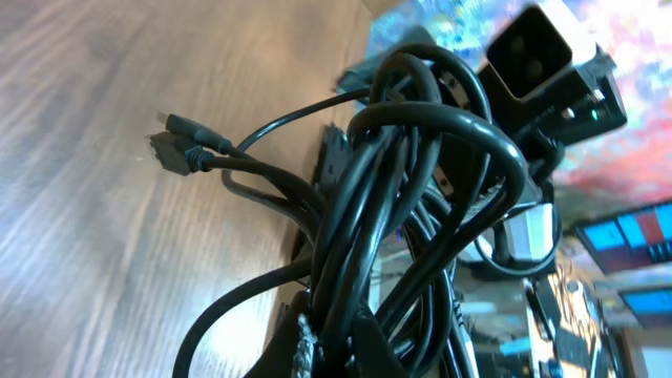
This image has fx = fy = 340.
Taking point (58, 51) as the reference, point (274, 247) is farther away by 13 centimetres.
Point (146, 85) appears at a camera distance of 38 centimetres.
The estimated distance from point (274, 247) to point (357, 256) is 39 centimetres.
